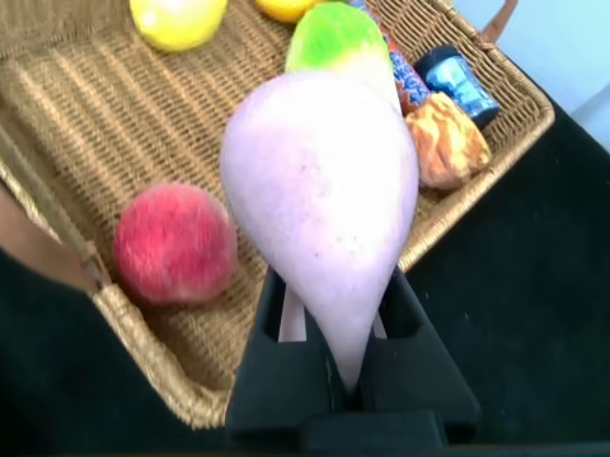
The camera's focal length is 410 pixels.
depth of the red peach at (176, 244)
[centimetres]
19.6 centimetres
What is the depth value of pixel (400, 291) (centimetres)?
9.0 centimetres
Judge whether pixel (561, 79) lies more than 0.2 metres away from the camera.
yes
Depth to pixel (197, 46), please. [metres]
0.336 metres
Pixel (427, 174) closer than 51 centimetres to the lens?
yes
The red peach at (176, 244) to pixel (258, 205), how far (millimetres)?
128 millimetres
